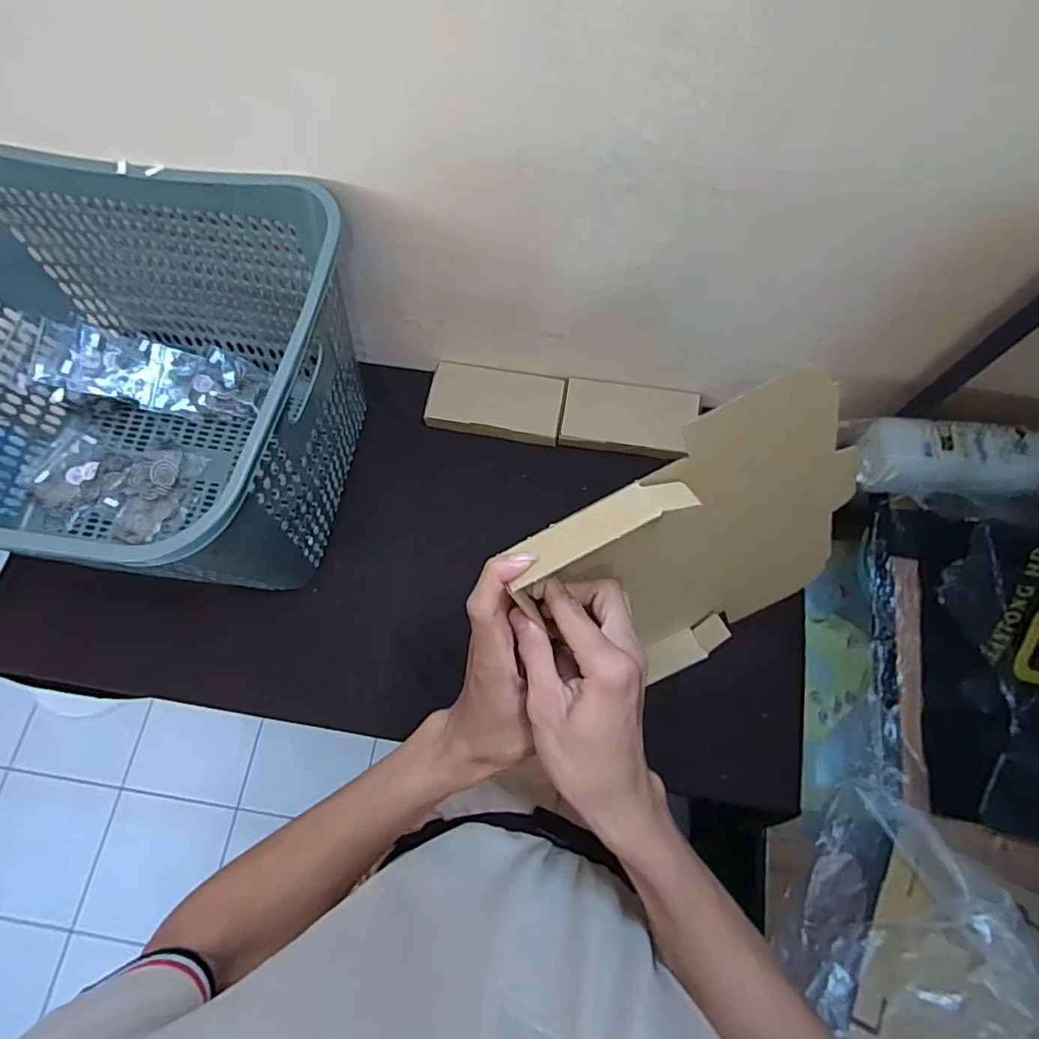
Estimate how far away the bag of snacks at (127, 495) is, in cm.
80.3
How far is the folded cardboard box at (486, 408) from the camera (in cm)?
83.2
